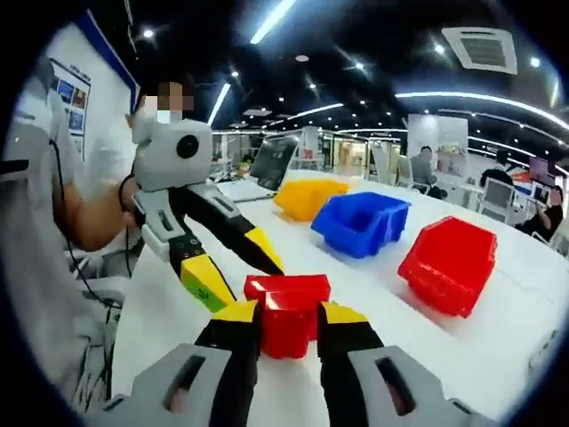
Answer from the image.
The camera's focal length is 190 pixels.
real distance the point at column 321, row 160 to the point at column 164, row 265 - 600.7cm.
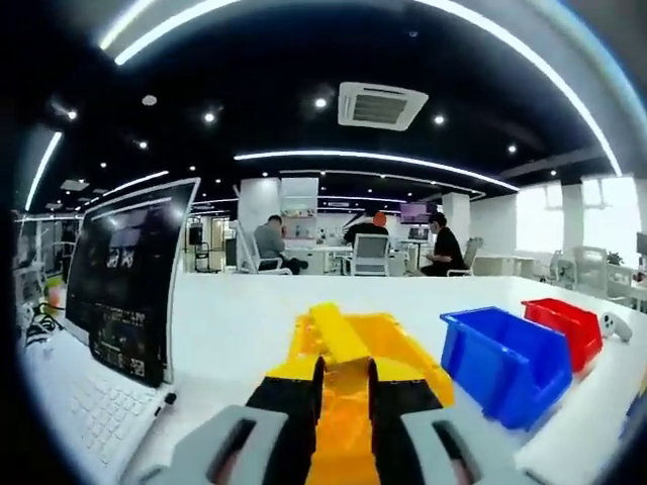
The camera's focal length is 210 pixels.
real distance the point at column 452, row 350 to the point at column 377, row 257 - 241.6cm.
